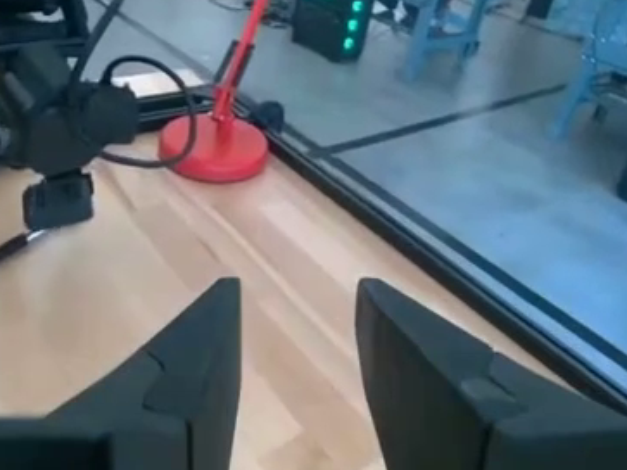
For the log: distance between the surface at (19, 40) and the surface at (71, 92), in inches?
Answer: 2.1in
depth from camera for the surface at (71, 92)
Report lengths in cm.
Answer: 37.3cm
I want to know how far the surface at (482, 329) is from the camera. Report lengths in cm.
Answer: 59.7cm
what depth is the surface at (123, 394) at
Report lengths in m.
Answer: 0.061m
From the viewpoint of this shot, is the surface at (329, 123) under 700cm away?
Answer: Yes
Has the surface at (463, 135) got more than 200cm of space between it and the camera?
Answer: Yes
